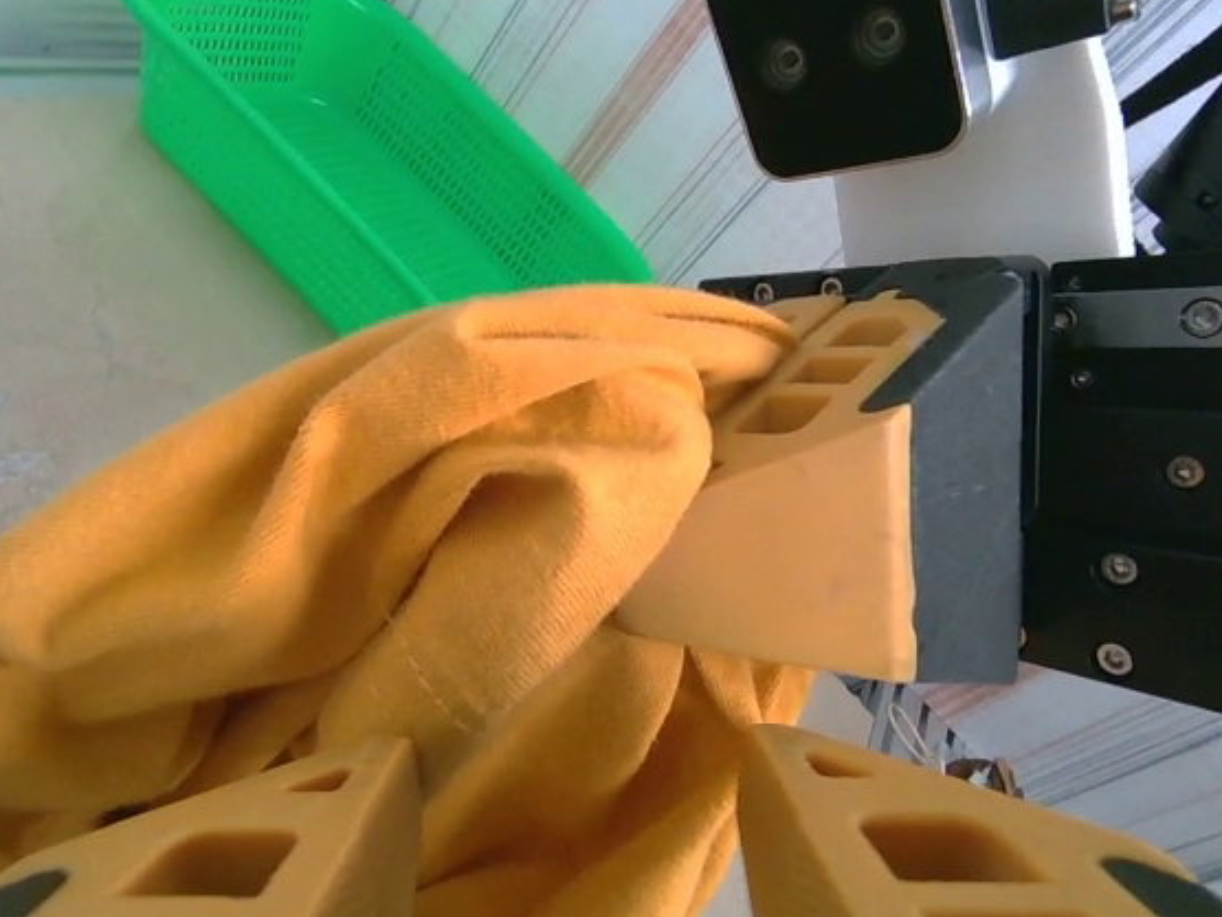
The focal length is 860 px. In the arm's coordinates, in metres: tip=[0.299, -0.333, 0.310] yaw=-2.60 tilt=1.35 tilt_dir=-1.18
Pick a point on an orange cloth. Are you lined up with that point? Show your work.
Orange cloth: at (394, 537)
Where the gripper would land if lowered vertically: (515, 808)
Gap right in the image ≈ -0.027 m
Gap up in the image ≈ 0.016 m
Image right, in the arm's axes = (cos(yaw), sin(yaw)) = (cos(-2.60), sin(-2.60)) = (-0.857, -0.516)
Image up, in the arm's axes = (-sin(yaw), cos(yaw)) = (0.516, -0.857)
Move = gap right × image right + gap up × image up = -0.027 × (-0.857, -0.516) + 0.016 × (0.516, -0.857) = (0.031, 0.000) m
New position = tip + move = (0.299, -0.333) + (0.031, 0.000) = (0.330, -0.333) m
Distance to move = √(0.031² + 0.000²) = 0.031 m
Lined up (within 0.02 m)? 0.031 ≥ 0.02, so no
